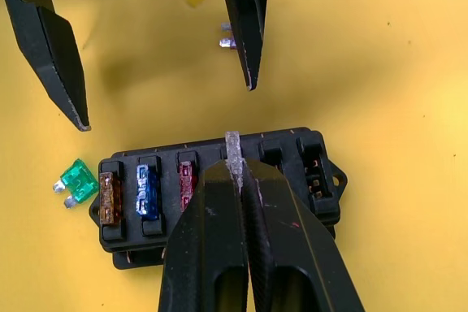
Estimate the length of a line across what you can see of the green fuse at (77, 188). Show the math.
Actual span ≈ 1.7 cm
Opposite edges: (65, 171), (86, 199)
Apparent span = √((86 - 65)² + (199 - 171)²) = 35 px
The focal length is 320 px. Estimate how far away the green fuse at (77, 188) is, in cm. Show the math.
Distance = focal length · actual span / apparent span = 320 · 1.7 / 35 = 15.5 cm
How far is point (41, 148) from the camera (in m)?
0.154
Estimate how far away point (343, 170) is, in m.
0.140
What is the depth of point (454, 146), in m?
0.141
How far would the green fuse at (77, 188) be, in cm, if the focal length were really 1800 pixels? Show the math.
Distance = focal length · actual span / apparent span = 1800 · 1.7 / 35 = 87.4 cm
